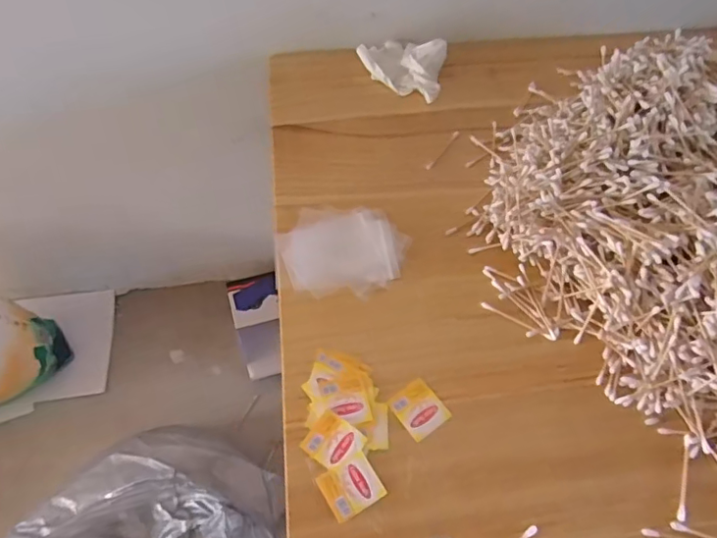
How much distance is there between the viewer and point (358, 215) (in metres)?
0.590

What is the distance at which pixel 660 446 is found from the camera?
0.469 m

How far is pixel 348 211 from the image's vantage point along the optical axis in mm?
595

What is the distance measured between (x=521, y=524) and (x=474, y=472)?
0.051 meters

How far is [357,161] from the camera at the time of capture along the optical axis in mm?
659

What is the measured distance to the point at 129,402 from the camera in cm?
113.0

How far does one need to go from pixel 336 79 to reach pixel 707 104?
43.7 cm

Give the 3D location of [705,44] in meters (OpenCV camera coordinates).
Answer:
(0.407, -0.263, 0.640)

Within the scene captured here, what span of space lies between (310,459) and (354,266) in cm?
19.4

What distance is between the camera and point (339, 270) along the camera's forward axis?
55.5cm

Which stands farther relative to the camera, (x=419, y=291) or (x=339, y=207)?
(x=339, y=207)

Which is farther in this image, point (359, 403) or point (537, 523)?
point (359, 403)

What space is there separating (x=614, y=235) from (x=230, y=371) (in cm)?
84.6

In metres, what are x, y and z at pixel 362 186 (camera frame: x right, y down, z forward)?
(0.005, -0.097, 0.638)

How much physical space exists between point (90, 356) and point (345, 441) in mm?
952

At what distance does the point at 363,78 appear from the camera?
0.738m

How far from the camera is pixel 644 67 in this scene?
2.025 ft

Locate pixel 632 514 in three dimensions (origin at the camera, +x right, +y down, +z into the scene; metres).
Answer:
(0.218, 0.196, 0.434)

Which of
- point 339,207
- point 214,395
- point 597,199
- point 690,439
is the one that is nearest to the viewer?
point 690,439

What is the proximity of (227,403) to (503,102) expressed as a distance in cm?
80.2

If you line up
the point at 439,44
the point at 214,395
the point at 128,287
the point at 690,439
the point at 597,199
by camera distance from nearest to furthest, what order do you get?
the point at 690,439 → the point at 597,199 → the point at 439,44 → the point at 214,395 → the point at 128,287

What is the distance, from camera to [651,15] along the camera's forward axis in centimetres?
148.2

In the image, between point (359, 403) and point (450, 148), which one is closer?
point (359, 403)
